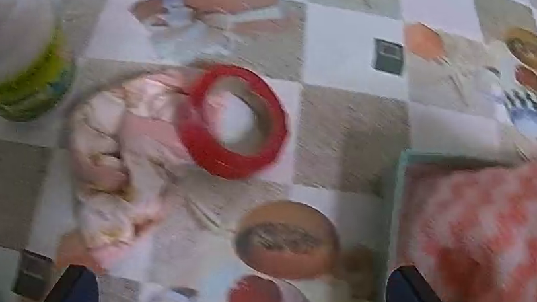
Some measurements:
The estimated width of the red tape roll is 53 millimetres.
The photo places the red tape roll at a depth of 192 millimetres.
